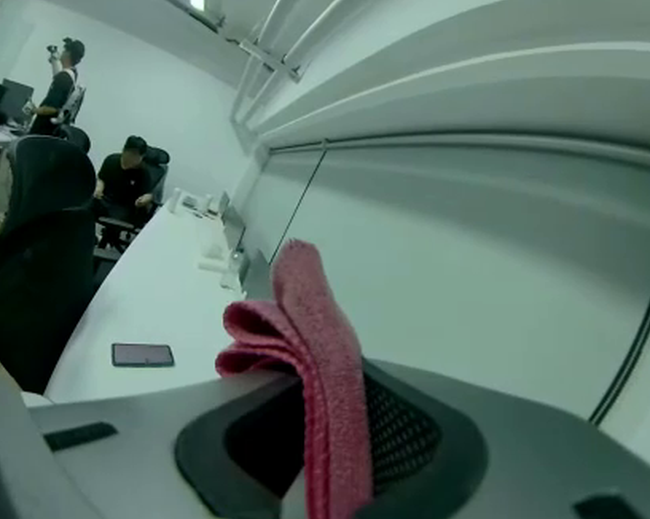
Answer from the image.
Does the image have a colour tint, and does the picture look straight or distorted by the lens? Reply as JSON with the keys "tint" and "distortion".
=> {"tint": "greenish", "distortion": "curved, wide-angle"}
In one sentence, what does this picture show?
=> A wide-angle view of a white room shows a folded cloth held up close to the camera, with a long white desk, black office chairs and two people in the background.
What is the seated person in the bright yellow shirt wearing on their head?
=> A dark cap, but the shirt is black.
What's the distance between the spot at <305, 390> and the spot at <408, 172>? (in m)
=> Approximately 0.957 m.
